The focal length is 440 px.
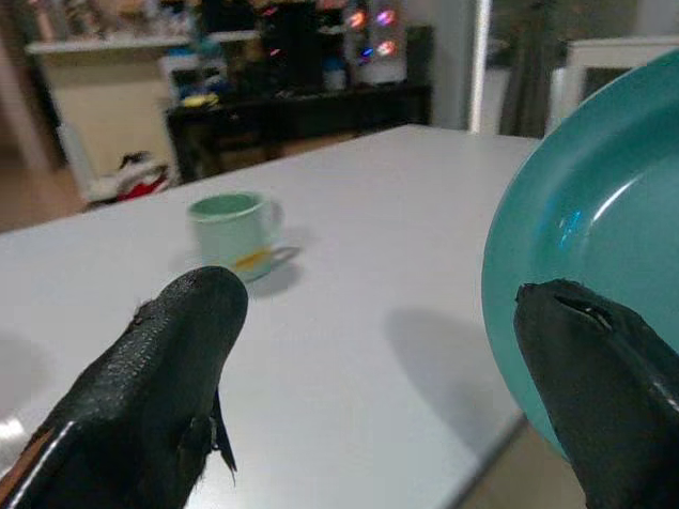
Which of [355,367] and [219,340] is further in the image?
[355,367]

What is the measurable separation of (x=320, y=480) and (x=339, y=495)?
0.047 feet

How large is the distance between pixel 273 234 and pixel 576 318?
18.93 inches

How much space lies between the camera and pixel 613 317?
0.237 feet

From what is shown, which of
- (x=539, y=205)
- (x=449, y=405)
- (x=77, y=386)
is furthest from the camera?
(x=449, y=405)

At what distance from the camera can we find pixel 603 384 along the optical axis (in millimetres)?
71

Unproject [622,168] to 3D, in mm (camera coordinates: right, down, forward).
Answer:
(142, -43, 217)

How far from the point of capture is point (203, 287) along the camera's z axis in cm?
8.3

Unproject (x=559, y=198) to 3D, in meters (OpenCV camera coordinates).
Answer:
(0.116, -0.030, 0.229)

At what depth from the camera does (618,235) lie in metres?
0.21

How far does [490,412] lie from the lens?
27.3cm

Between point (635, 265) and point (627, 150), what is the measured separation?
5.7 centimetres

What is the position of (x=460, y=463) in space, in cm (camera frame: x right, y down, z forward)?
(6.8, 11.8, 24.5)

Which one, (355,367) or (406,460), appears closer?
(406,460)

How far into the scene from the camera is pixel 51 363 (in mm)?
353

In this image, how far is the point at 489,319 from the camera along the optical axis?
0.822ft

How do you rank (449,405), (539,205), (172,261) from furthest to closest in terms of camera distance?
(172,261) > (449,405) > (539,205)

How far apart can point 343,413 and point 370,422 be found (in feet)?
0.06

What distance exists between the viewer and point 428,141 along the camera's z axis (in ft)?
3.10

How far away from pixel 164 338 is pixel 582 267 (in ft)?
0.66

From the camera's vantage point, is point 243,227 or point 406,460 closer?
point 406,460

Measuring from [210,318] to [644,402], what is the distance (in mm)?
70

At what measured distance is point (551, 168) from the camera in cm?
22.7
